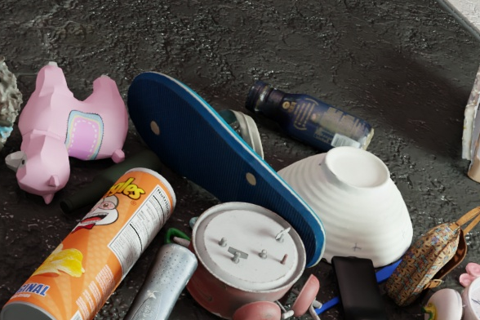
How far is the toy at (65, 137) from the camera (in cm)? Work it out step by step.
Edges: (49, 61), (48, 203)
True size ≈ 14.8 cm
Size in pixels = √((49 − 48)² + (203 − 61)²) = 142 px
Focal length ≈ 750 px
Depth = focal length × true size / size in pixels = 750 × 14.8 / 142 = 78.2 cm
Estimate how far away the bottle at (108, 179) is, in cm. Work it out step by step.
Edges: (60, 206), (156, 156)
True size ≈ 11.2 cm
Size in pixels = √((156 − 60)² + (206 − 156)²) = 108 px
Depth = focal length × true size / size in pixels = 750 × 11.2 / 108 = 77.8 cm
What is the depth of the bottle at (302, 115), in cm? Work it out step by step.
Edges: (248, 92), (368, 147)
True size ≈ 16.3 cm
Size in pixels = √((368 − 248)² + (147 − 92)²) = 132 px
Depth = focal length × true size / size in pixels = 750 × 16.3 / 132 = 92.6 cm
